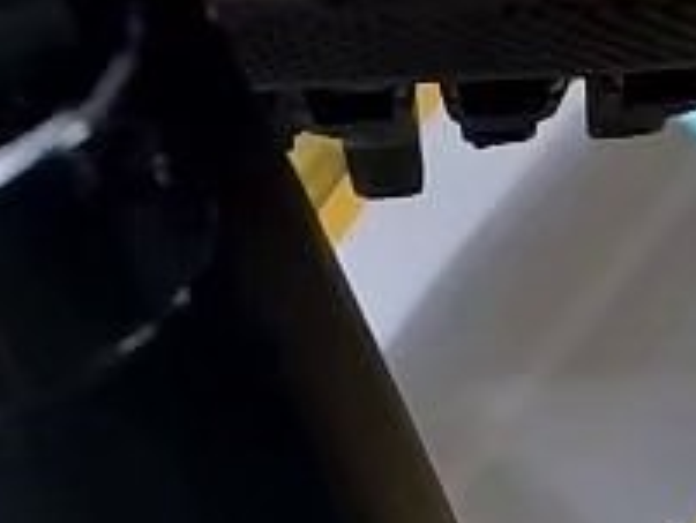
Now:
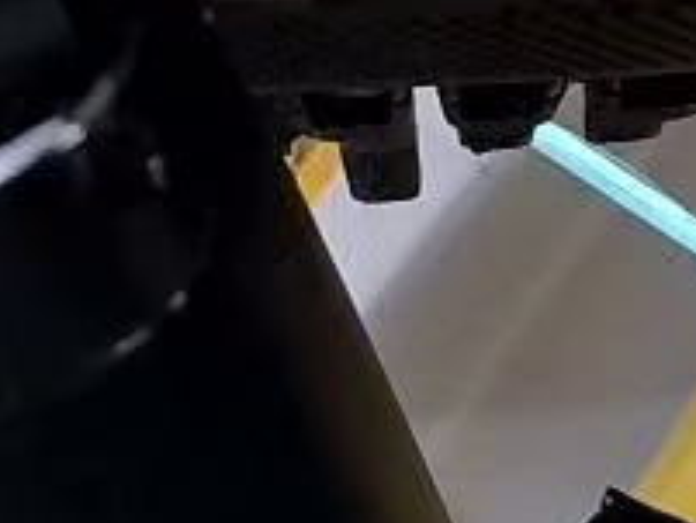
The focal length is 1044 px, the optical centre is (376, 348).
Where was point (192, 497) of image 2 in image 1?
on the gripper
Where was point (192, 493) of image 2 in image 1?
on the gripper
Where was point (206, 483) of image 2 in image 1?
on the gripper
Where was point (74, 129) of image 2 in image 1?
on the gripper
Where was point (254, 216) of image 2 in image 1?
on the gripper
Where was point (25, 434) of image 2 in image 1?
on the gripper
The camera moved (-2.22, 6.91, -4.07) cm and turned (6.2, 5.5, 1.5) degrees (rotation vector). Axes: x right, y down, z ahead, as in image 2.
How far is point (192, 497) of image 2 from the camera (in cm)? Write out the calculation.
Same point in image 1: it moves with the camera, so can't triangulate
Depth by eye ~ 6.3 cm
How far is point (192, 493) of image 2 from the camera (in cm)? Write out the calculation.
Same point in image 1: it moves with the camera, so can't triangulate
Depth by eye ~ 6.3 cm
